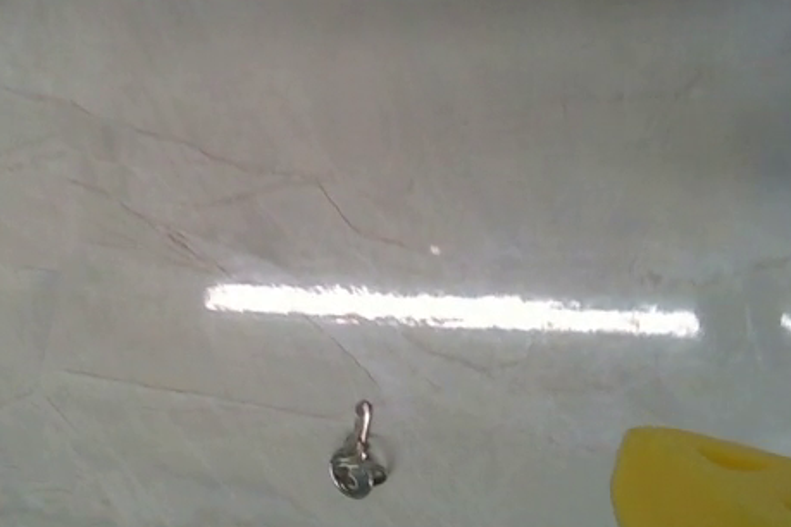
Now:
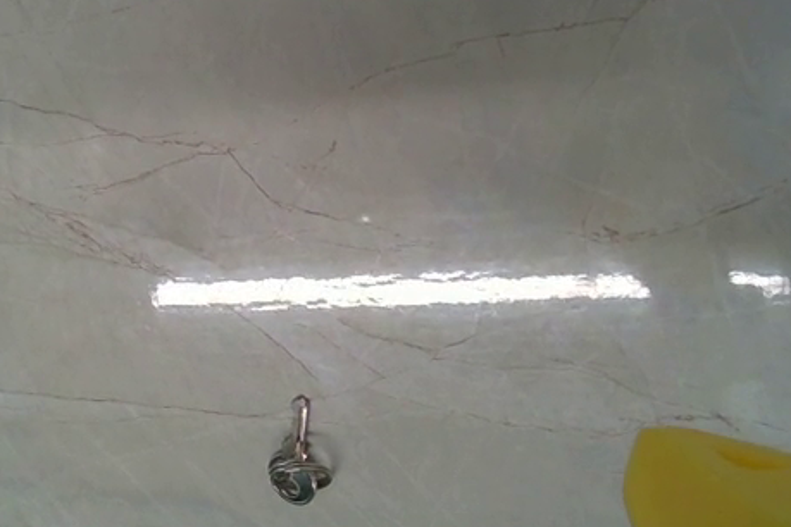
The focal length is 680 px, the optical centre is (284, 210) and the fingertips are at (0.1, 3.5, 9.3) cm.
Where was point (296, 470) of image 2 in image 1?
[355, 467]
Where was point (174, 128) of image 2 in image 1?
[271, 159]
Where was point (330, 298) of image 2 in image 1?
[397, 316]
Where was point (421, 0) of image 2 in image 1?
[497, 68]
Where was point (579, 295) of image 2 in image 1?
[623, 330]
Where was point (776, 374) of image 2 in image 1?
out of view
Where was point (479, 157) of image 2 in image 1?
[540, 205]
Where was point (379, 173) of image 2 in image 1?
[450, 211]
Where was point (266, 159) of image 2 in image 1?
[350, 192]
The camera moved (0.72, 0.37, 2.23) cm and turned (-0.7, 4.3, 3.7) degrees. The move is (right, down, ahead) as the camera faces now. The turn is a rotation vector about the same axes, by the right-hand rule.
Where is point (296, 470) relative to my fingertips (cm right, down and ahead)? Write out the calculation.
Match in image 1: (355, 467)
Lens distortion: small
With the camera's turn undone = (355, 467) rotated by (0.7, -4.3, -3.7) degrees = (320, 453)
Disparity in x = 320 − 296 = 24 px
Pixels from centre = 320 − 284 = 36 px
Depth = (focal length × move right − pixels from centre × move ahead) / disparity = (680 × 0.72 − 36 × 2.23) / 24 = (489.6 − 80.28) / 24 = 409.32 / 24 = 17.1 cm
Right of the camera = (x − centre x) × depth / focal length = (296 − 284) × 17.1 / 680 = 0.3 cm
Down from the camera = (y − centre y) × depth / focal length = (470 − 210) × 17.1 / 680 = 6.5 cm
Offset = (right, down, depth) − fingertips = (0.3, 6.5, 17.1) − (0.1, 3.5, 9.3) = (0.2, 3.0, 7.8) cm
Would the fingertips close on that exact spot? no
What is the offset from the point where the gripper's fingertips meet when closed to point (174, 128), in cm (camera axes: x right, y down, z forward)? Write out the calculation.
Match in image 1: (271, 159)
Lens distortion: small
With the camera's turn undone = (271, 159) rotated by (0.7, -4.3, -3.7) degrees = (216, 153)
Disparity in x = 216 − 174 = 42 px
Pixels from centre = 216 − 284 = -68 px
Depth = (focal length × move right − pixels from centre × move ahead) / disparity = (680 × 0.72 − (-68) × 2.23) / 42 = (489.6 − (-151.64)) / 42 = 641.24 / 42 = 15.3 cm
Right of the camera = (x − centre x) × depth / focal length = (174 − 284) × 15.3 / 680 = -2.5 cm
Down from the camera = (y − centre y) × depth / focal length = (128 − 210) × 15.3 / 680 = -1.8 cm
Offset = (right, down, depth) − fingertips = (-2.5, -1.8, 15.3) − (0.1, 3.5, 9.3) = (-2.6, -5.3, 6.0) cm
Would the fingertips close on that exact spot? no
